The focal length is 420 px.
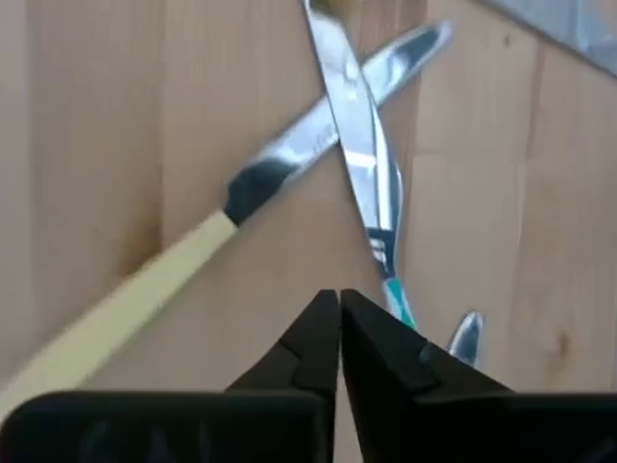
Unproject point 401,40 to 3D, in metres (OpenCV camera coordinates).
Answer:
(0.034, -0.069, 0.152)

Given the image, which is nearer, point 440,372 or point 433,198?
point 440,372

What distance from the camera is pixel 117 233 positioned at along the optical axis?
15.2 cm

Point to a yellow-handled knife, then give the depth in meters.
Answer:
(161, 290), 0.157 meters

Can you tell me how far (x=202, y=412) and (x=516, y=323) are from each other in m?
0.174

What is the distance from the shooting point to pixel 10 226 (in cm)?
14.7

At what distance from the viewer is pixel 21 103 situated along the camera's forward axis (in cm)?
14.1

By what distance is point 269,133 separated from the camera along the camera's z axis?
15.3 cm

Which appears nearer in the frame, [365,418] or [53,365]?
[365,418]

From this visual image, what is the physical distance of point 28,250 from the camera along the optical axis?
0.491ft

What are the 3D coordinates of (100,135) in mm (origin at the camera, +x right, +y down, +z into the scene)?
(-74, -34, 146)

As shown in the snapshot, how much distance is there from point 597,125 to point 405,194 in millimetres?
82

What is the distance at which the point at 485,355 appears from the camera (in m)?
0.178

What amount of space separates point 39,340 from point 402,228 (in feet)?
0.481

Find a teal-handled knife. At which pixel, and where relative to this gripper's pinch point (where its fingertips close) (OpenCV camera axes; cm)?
(361, 193), offset (1.3, -3.3, 5.1)

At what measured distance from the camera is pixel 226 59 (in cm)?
14.7

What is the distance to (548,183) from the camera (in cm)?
16.8

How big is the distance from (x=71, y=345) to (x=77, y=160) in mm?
70
